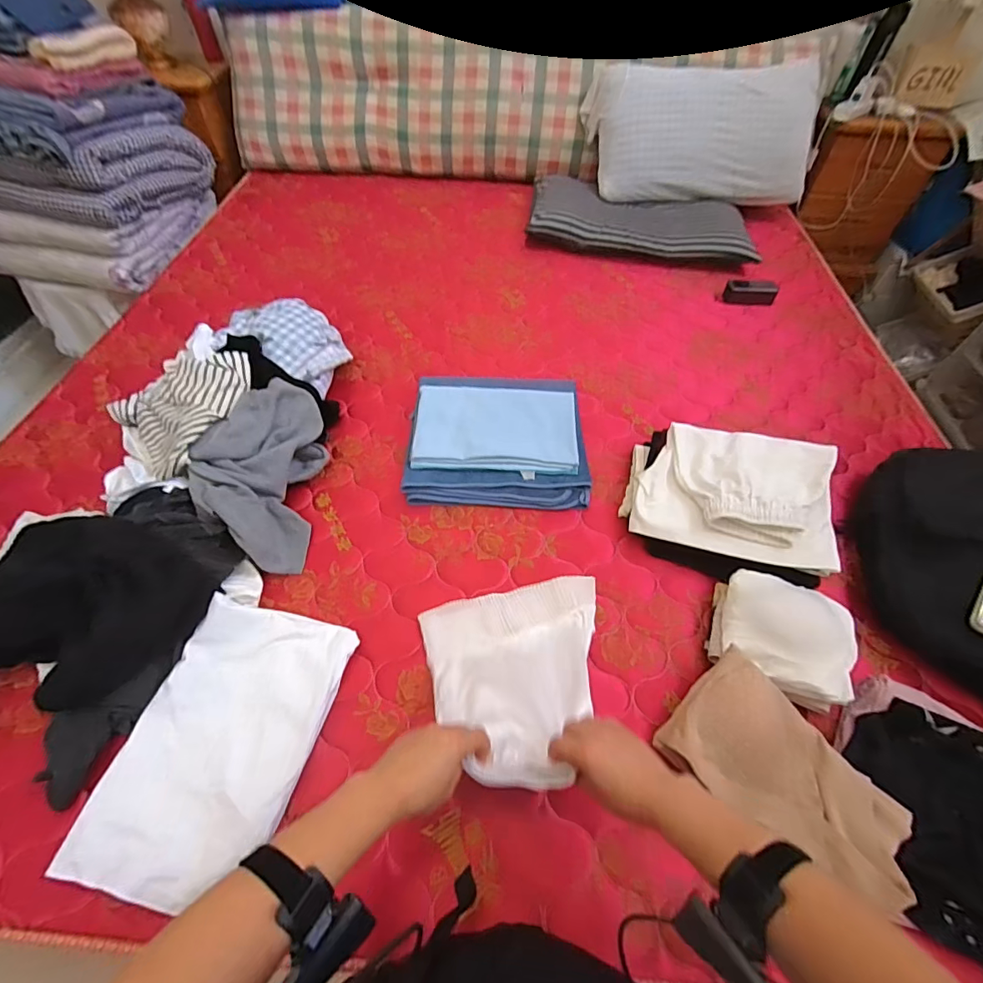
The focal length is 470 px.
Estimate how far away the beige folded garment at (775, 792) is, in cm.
59.7
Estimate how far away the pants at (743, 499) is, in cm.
78.6
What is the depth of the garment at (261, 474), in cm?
84.2
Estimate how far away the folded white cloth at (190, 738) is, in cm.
61.4
